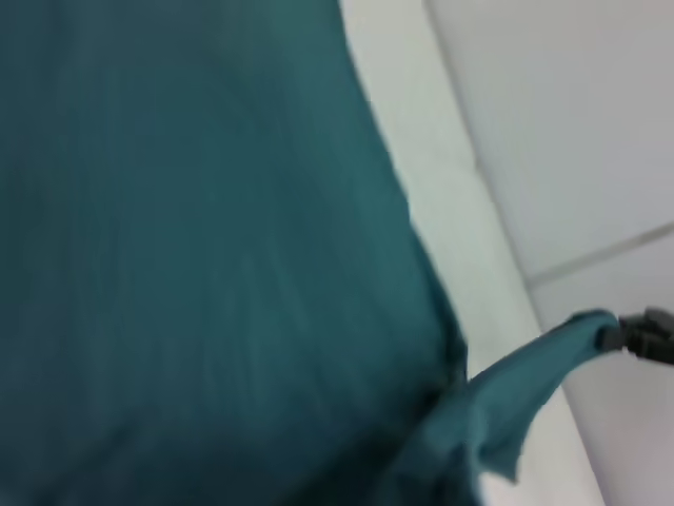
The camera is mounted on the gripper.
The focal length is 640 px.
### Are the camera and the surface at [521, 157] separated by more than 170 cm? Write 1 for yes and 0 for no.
0

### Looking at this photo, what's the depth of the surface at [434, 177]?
~32.6 in

